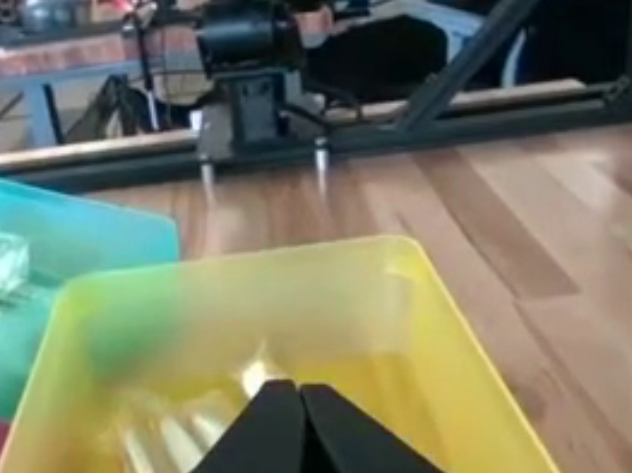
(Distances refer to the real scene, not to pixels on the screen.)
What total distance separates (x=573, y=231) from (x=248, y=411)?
1.657 feet

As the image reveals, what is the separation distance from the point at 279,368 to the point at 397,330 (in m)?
0.066

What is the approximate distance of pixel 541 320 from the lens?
0.456m

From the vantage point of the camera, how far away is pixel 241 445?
0.268ft

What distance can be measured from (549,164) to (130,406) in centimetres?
43.9

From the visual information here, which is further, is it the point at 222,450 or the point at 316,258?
the point at 316,258

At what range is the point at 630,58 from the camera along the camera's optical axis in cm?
76.9

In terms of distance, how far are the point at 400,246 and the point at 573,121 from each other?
42.7 centimetres

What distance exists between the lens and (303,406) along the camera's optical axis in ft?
0.311

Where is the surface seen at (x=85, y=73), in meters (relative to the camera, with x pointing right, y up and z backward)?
(-0.515, 0.361, -1.711)

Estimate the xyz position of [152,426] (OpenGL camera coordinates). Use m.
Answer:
(-0.082, -0.095, -0.379)

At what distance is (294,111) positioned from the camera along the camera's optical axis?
75.4cm

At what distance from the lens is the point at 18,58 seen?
169.9cm

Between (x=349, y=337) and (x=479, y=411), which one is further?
(x=349, y=337)

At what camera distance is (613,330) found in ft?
1.451

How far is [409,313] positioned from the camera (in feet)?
1.353

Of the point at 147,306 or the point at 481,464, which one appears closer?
the point at 481,464

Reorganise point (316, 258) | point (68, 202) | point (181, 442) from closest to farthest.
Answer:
point (181, 442) < point (316, 258) < point (68, 202)

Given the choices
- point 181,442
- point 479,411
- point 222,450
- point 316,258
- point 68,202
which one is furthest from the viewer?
point 68,202

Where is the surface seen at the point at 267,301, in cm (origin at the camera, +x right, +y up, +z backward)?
(-2.7, -3.5, -41.3)

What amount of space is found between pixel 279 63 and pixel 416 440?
442 mm

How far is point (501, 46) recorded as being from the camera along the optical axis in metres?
0.751

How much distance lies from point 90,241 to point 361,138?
32.3cm
